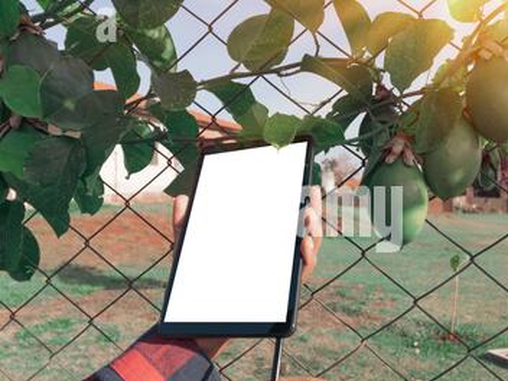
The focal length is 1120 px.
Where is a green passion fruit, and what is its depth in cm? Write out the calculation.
Location: (409, 198)
Endpoints: (388, 163), (410, 241)
Apparent size = √((410 - 388)² + (241 - 163)²) = 81 px
True size ≈ 8.2 cm
Distance = focal length × true size / apparent size = 1120 × 8.2 / 81 = 113.4 cm
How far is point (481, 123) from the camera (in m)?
1.096
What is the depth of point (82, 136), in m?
1.213
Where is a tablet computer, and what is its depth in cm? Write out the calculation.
Location: (240, 244)
Endpoints: (212, 335), (270, 146)
Apparent size = √((270 - 212)² + (335 - 146)²) = 198 px
True size ≈ 19.1 cm
Distance = focal length × true size / apparent size = 1120 × 19.1 / 198 = 108.0 cm
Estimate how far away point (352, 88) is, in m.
1.172
